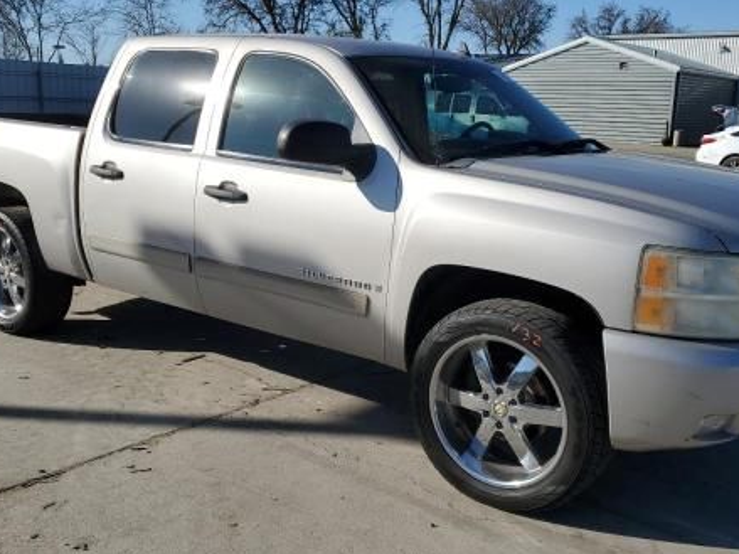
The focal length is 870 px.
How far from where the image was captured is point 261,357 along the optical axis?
17.8ft

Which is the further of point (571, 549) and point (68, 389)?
point (68, 389)

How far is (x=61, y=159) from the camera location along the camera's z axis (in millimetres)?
5135

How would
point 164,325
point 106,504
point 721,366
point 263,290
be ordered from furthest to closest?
point 164,325 → point 263,290 → point 106,504 → point 721,366

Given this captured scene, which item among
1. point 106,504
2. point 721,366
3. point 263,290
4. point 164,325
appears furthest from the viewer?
point 164,325

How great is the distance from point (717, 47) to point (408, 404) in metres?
36.6

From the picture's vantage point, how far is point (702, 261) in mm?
2977

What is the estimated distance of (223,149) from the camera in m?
4.35

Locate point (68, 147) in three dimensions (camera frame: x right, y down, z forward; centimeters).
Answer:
(-173, -74, 512)

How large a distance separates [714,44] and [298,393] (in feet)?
121

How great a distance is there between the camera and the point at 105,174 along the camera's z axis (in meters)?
4.84

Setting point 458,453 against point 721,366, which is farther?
point 458,453

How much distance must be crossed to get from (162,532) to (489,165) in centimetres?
197

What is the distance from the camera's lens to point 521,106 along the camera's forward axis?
4592 millimetres

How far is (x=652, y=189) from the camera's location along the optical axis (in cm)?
341

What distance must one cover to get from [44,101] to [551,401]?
3187 centimetres

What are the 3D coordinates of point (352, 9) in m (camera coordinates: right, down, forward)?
(-0.95, -15.54, 51.10)

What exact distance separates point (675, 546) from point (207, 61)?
3222 mm

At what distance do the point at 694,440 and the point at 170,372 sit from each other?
121 inches

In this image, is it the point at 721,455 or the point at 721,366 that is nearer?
the point at 721,366

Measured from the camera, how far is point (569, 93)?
3548 cm

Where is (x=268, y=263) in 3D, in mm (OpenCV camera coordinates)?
(-474, -63, 4144)

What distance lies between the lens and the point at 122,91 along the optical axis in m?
5.01
